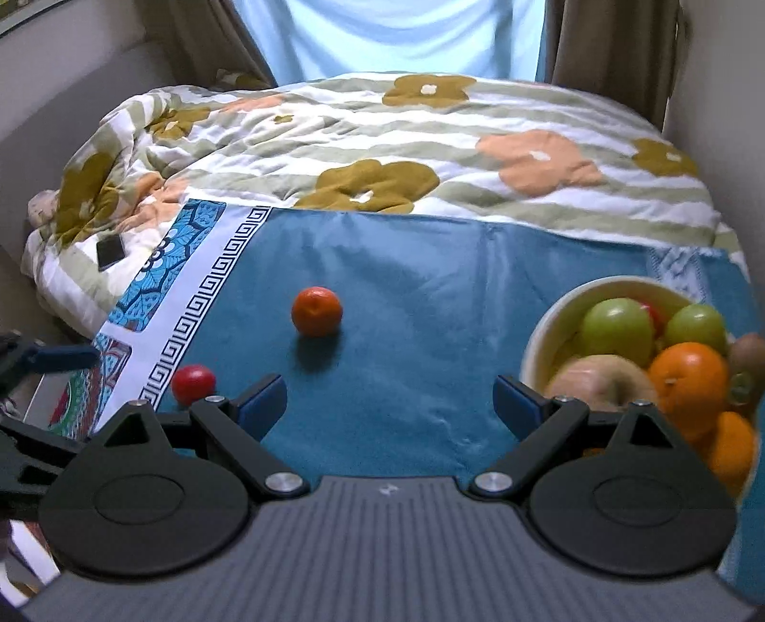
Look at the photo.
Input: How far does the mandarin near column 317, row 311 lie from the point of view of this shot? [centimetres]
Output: about 24.2cm
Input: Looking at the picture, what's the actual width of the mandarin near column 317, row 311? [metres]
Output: about 0.037m
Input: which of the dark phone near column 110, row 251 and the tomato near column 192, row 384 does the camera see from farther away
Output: the dark phone
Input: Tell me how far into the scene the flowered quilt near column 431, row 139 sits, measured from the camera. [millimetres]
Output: about 771mm
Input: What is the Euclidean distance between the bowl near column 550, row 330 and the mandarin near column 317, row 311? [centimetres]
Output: about 15.5cm
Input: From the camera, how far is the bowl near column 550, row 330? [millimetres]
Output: about 208mm
